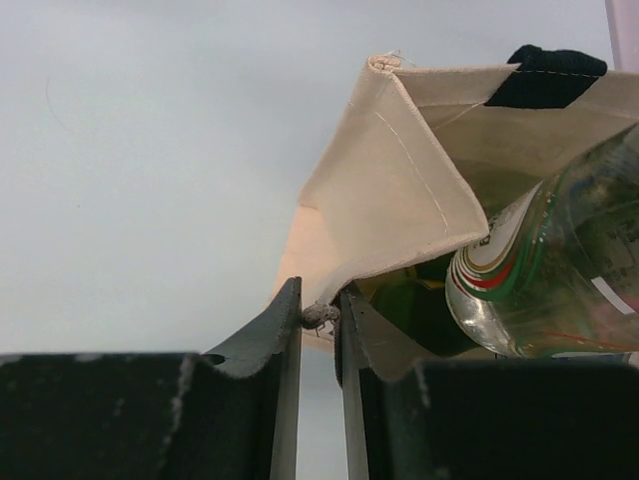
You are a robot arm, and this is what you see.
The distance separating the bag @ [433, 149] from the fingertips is 66 millimetres.
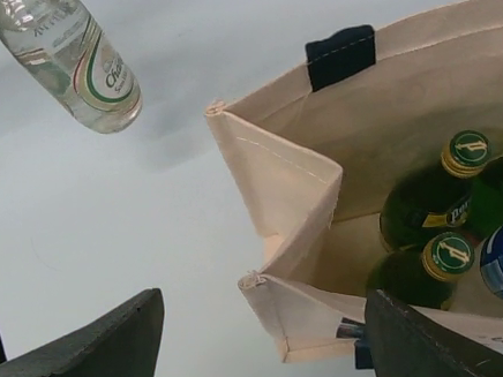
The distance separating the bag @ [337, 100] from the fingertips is 163 millimetres.
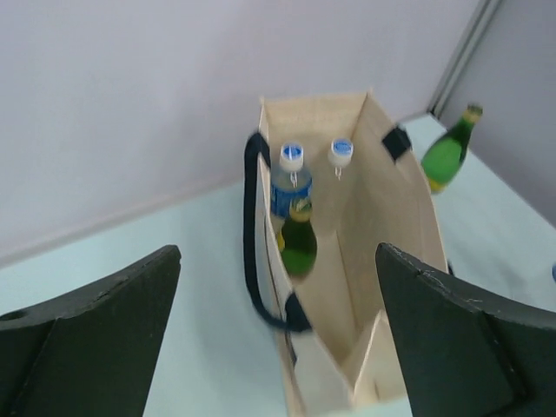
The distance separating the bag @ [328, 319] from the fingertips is 400 millimetres.
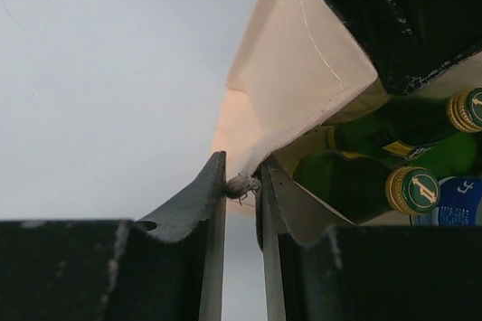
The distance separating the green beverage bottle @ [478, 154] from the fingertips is 217 millimetres.
